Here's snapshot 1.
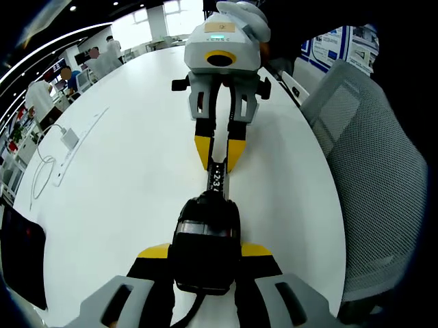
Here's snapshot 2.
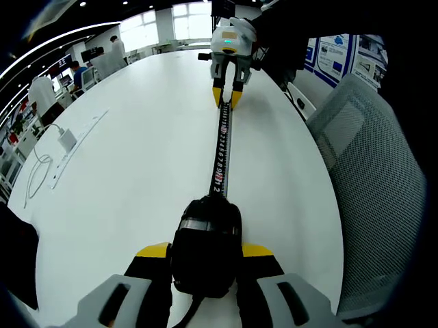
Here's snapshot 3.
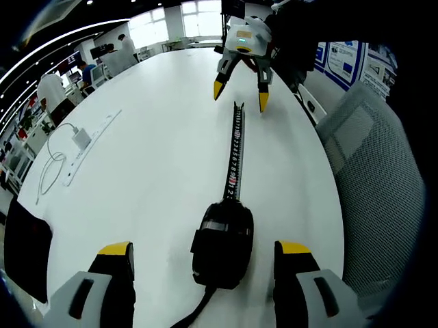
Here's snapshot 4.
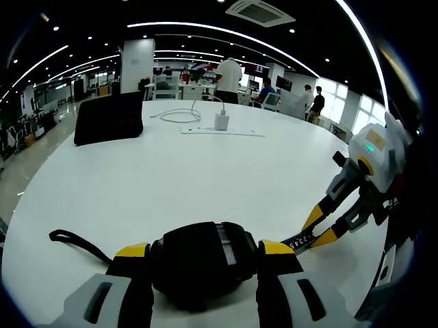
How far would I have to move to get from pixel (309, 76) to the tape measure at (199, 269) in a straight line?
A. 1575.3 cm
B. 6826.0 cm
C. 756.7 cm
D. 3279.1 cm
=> C
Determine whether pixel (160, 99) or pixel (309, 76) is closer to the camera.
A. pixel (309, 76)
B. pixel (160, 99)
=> B
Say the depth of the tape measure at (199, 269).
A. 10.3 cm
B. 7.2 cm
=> B
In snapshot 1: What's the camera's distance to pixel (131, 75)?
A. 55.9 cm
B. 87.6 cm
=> A
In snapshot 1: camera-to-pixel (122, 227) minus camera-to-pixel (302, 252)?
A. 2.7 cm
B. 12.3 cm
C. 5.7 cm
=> A
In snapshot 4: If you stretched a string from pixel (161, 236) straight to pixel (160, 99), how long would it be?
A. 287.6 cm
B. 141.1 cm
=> A
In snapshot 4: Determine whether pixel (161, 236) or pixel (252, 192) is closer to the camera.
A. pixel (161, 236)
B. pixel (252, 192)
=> A
